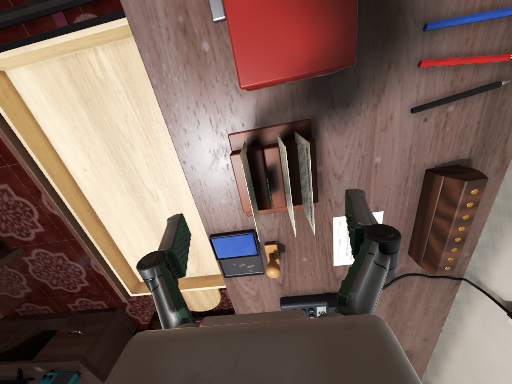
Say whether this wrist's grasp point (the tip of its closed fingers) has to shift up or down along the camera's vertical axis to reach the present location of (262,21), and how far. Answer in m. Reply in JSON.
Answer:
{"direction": "up", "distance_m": 0.218}

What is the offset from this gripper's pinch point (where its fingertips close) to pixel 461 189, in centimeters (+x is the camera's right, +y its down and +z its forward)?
(33.2, -2.3, 14.9)

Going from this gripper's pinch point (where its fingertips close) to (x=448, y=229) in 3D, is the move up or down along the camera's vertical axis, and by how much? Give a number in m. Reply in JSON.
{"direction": "down", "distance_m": 0.050}

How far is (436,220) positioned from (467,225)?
41 millimetres

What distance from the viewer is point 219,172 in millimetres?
378

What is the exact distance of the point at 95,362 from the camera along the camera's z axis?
5.076 feet

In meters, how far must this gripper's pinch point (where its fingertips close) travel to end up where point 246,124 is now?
0.229

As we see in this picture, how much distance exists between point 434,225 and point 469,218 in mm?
48

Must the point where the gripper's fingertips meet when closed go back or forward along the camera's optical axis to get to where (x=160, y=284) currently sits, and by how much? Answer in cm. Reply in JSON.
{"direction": "back", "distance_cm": 6.5}

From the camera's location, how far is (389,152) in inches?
13.68

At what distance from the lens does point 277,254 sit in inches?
17.51

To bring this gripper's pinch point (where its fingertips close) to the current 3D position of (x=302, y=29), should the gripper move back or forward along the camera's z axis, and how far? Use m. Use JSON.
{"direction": "forward", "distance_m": 0.062}

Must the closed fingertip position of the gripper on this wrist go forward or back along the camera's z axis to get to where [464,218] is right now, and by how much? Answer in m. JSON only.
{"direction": "forward", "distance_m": 0.168}

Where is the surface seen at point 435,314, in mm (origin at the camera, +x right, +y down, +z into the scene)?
(522, 356, 542)

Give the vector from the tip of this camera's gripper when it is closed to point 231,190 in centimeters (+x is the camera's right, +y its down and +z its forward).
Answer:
(-5.8, -2.2, 23.8)

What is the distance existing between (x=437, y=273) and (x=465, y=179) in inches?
8.26

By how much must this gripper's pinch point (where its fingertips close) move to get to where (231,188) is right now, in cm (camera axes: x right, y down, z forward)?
(-5.7, -2.6, 23.6)

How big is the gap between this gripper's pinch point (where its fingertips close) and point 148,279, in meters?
0.090

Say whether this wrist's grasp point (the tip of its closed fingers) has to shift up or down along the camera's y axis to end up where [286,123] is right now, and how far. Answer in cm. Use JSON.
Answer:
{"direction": "up", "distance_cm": 13.9}

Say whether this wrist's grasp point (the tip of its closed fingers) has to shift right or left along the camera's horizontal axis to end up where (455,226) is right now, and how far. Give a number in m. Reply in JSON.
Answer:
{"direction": "right", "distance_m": 0.352}
